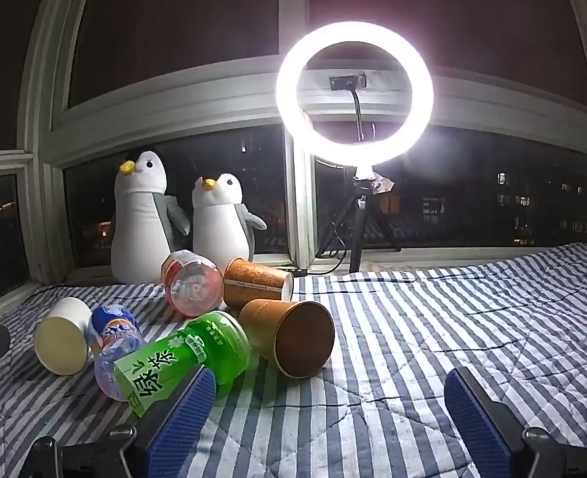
Prompt: The surface at [148, 122] or the surface at [240, 473]: which one is nearer the camera?
Response: The surface at [240, 473].

Prompt: The surface at [201, 97] is how far from the camera? Report lengths in m.
Response: Approx. 0.600 m.

Prompt: Which is the more faraway one, the surface at [566, 441] or the surface at [405, 261]?
Response: The surface at [405, 261].

Prompt: Is the surface at [210, 32] less than 0.3 m away from where the picture was taken? Answer yes or no.
Response: No.

Prompt: Could you estimate how far the surface at [331, 83] is from the camera? Report lengths in m.
Response: Approx. 0.563 m.

